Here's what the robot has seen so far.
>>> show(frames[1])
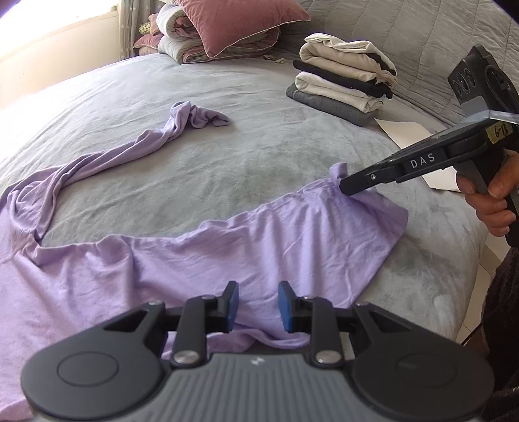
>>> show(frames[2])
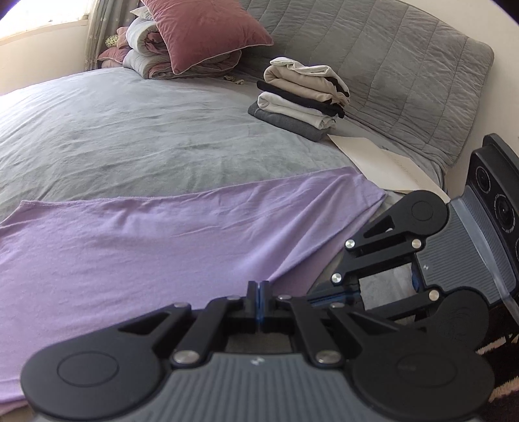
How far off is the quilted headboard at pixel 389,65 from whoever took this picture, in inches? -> The distance from the camera to the quilted headboard at pixel 389,65 is 26.1 inches.
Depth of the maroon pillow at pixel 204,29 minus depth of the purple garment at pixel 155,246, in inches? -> The range offset of the maroon pillow at pixel 204,29 beyond the purple garment at pixel 155,246 is 18.7 inches.
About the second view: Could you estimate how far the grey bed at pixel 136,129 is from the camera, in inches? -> The depth of the grey bed at pixel 136,129 is 14.7 inches.
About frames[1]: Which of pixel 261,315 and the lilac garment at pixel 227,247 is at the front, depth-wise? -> Looking at pixel 261,315 and the lilac garment at pixel 227,247, what sits nearer the lens is pixel 261,315.
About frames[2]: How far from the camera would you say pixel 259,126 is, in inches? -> Pixel 259,126 lies at roughly 20.5 inches from the camera.
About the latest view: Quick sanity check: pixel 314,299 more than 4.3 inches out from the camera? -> Yes
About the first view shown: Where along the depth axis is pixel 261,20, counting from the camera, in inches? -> The camera's distance to pixel 261,20 comes out to 24.6 inches.
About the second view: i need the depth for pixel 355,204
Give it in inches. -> The scene depth at pixel 355,204 is 12.9 inches.
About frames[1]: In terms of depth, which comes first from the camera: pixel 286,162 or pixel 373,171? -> Between pixel 286,162 and pixel 373,171, the one closer to the camera is pixel 373,171.
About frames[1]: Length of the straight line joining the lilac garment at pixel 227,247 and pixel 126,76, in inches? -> The distance of the lilac garment at pixel 227,247 from pixel 126,76 is about 34.5 inches.
